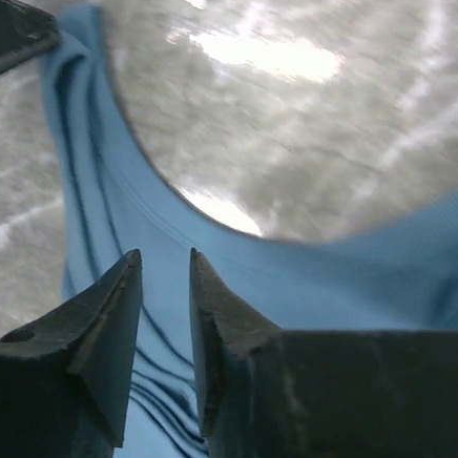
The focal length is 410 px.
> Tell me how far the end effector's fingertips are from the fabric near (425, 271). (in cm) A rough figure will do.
10 centimetres.
